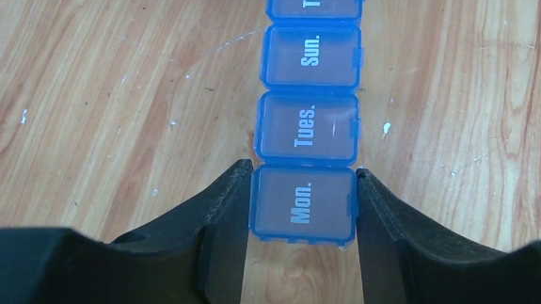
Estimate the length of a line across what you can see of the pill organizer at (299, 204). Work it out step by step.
Real span ≈ 2.6 cm
Edges: (302, 241), (305, 167)
Span in the image = sqrt((305 - 302)^2 + (241 - 167)^2) = 74 px
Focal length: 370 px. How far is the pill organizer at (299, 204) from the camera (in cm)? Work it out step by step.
Distance from the camera = focal length * real span / span in the image = 370 * 2.6 / 74 = 13.0 cm
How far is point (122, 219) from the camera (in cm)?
19.6
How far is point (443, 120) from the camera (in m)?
0.192
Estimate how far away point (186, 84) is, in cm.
21.6
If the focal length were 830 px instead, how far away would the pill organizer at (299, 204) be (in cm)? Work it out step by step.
Distance from the camera = focal length * real span / span in the image = 830 * 2.6 / 74 = 29.2 cm
